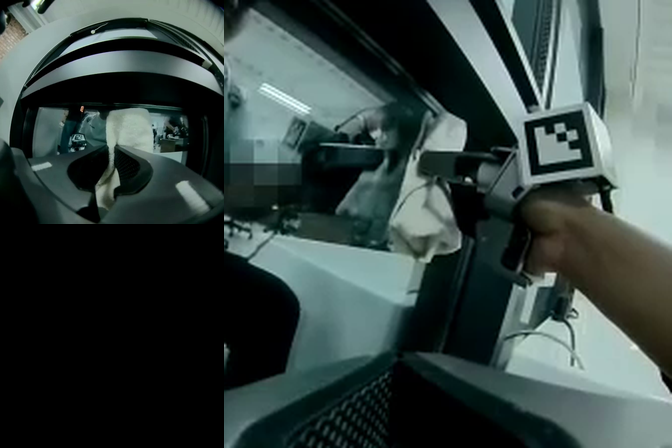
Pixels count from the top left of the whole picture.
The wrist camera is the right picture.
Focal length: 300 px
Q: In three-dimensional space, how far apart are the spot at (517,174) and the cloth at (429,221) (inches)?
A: Looks like 5.4 in.
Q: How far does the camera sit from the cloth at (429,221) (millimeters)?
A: Estimated at 360 mm.
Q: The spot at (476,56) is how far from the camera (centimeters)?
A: The camera is 31.1 cm from the spot at (476,56).
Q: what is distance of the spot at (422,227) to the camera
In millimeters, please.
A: Looks like 359 mm.
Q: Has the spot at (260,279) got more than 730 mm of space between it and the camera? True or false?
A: false
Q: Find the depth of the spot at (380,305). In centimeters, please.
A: Depth: 68.8 cm.
